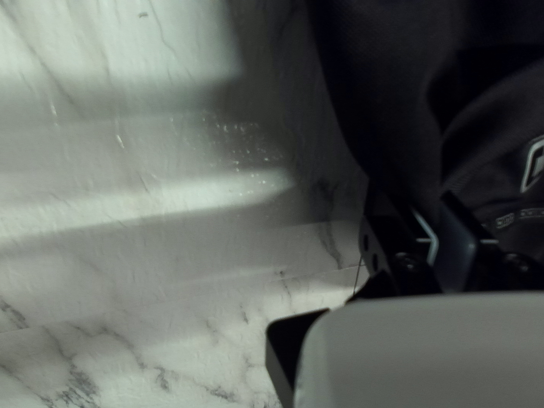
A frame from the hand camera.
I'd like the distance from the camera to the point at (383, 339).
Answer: 7.3 cm or so.
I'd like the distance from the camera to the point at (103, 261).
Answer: 19.2 cm or so.
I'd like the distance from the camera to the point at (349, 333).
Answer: 7.4 cm or so.
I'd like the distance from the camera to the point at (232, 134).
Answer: 16.9 cm or so.
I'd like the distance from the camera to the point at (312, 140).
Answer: 18.1 cm or so.
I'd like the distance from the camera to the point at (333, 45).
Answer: 12.6 cm or so.
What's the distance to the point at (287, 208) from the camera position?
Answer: The point at (287, 208) sits about 20.2 cm away.
